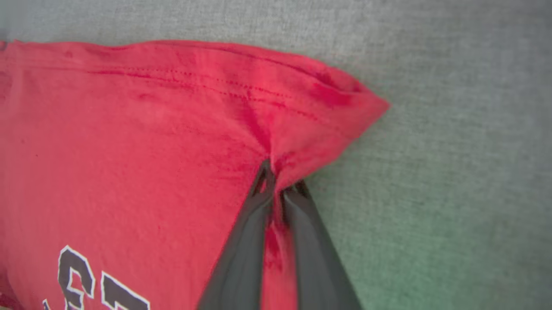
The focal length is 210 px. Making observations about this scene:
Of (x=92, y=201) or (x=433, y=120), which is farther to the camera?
(x=92, y=201)

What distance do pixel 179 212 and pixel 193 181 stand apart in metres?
0.02

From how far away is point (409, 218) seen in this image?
92mm

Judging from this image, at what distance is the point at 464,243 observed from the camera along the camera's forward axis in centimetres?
8.6

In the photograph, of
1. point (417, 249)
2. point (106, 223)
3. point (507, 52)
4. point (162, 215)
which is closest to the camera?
point (507, 52)

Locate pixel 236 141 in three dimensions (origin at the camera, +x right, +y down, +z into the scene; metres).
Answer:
(-0.019, -0.006, 0.103)

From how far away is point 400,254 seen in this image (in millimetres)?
95

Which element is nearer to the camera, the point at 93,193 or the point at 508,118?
the point at 508,118

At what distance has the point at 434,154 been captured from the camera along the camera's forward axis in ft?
0.28

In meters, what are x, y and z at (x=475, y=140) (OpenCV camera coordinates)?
(0.079, -0.005, 0.080)

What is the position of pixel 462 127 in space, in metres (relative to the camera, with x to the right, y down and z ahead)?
(0.075, -0.010, 0.082)

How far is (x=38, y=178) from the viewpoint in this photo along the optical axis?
0.533 ft

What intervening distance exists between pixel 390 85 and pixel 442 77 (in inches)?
0.75

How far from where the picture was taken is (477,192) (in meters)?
0.08

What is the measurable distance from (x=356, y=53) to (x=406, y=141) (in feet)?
0.15

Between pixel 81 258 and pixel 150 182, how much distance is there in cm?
10.5

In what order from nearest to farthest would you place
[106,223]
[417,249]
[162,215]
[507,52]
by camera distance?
1. [507,52]
2. [417,249]
3. [162,215]
4. [106,223]

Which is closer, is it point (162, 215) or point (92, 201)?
point (162, 215)

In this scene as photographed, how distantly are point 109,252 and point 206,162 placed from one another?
10.4 cm

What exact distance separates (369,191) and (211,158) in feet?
0.26

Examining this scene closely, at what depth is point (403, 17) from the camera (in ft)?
0.28

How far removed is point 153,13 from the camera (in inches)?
5.19

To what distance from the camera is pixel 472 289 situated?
86mm
